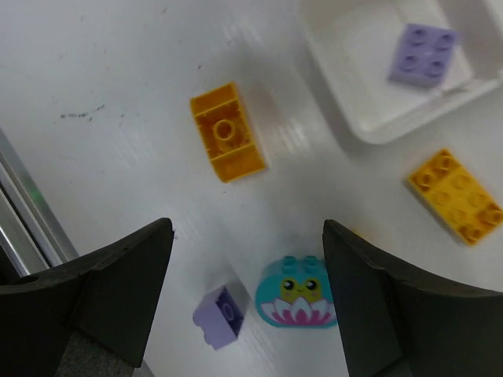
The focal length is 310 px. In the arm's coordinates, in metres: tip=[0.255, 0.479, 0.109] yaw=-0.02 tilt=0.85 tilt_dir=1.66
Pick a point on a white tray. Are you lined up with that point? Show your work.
White tray: at (354, 34)
Where the gripper would land if it went straight down: (266, 207)
Gap right in the picture ≈ 0.063 m
Gap up in the picture ≈ 0.123 m
Picture right, in the arm's axes = (cos(yaw), sin(yaw)) = (cos(-0.02), sin(-0.02)) = (1.000, -0.020)
Picture up, in the arm's axes = (-sin(yaw), cos(yaw)) = (0.020, 1.000)
Move = gap right × picture right + gap up × picture up = 0.063 × (1.000, -0.020) + 0.123 × (0.020, 1.000) = (0.065, 0.122) m
Target = tip + move = (0.255, 0.479) + (0.065, 0.122) = (0.320, 0.601) m
Distance to move = √(0.065² + 0.122²) = 0.138 m
Lined up (within 0.02 m)? 0.138 ≥ 0.02, so no
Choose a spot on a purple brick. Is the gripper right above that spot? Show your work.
Purple brick: at (423, 56)
Where the gripper would land if it went straight down: (266, 207)
Gap right in the picture ≈ 0.102 m
Gap up in the picture ≈ 0.099 m
Picture right, in the arm's axes = (cos(yaw), sin(yaw)) = (cos(-0.02), sin(-0.02)) = (1.000, -0.020)
Picture up, in the arm's axes = (-sin(yaw), cos(yaw)) = (0.020, 1.000)
Move = gap right × picture right + gap up × picture up = 0.102 × (1.000, -0.020) + 0.099 × (0.020, 1.000) = (0.104, 0.097) m
Target = tip + move = (0.255, 0.479) + (0.104, 0.097) = (0.359, 0.576) m
Distance to move = √(0.104² + 0.097²) = 0.142 m
Lined up (within 0.02 m)? 0.142 ≥ 0.02, so no
